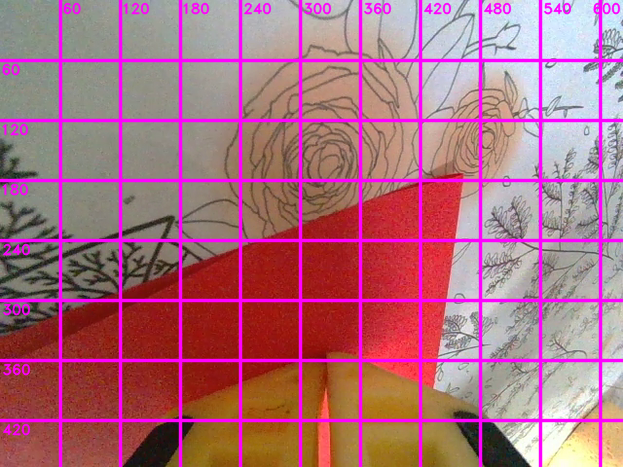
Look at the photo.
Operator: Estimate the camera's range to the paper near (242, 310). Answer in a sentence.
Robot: The distance between the lens and the paper near (242, 310) is 2.8 inches.
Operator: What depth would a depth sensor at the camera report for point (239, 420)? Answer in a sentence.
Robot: The depth of point (239, 420) is 2.5 inches.
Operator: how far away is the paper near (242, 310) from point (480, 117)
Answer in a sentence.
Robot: The paper near (242, 310) lies at a distance from point (480, 117) of about 2.6 inches.
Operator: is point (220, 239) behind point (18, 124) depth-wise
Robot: yes
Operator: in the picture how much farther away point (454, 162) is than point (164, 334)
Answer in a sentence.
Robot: The depth gap between point (164, 334) and the farther point (454, 162) is 0.9 inches.
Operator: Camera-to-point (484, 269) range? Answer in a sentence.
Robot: In this image, the depth of point (484, 269) is roughly 4.5 inches.
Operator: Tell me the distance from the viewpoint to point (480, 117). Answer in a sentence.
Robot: In this image, the depth of point (480, 117) is roughly 3.4 inches.
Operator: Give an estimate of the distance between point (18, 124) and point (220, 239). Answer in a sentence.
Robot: The real-world distance between point (18, 124) and point (220, 239) is approximately 1.2 inches.
